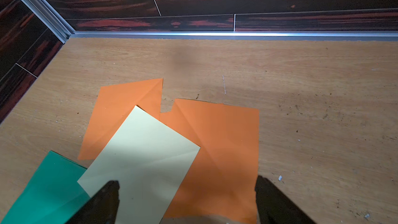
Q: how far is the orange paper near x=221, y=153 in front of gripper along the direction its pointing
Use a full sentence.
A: In the pointing direction, the distance still to close between the jaws and the orange paper near x=221, y=153 is 16 centimeters.
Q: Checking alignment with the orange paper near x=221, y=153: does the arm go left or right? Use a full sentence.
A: From the hand's current position, the orange paper near x=221, y=153 is to the right.
